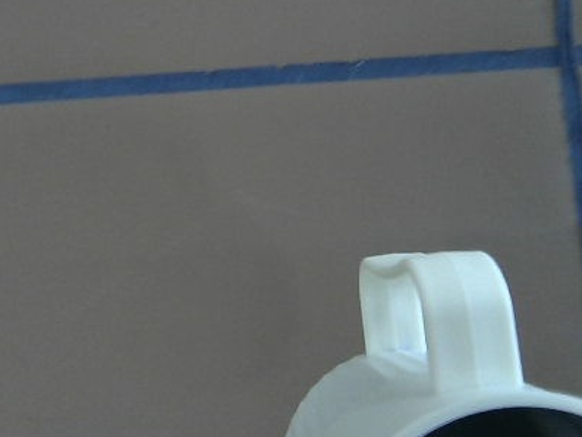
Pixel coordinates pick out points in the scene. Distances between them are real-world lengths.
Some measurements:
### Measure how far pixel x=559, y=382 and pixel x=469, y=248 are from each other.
Around 2.8 inches.

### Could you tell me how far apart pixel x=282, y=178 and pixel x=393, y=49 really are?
Roughly 3.1 inches in a straight line.

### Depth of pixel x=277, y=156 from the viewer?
12.4 inches from the camera.

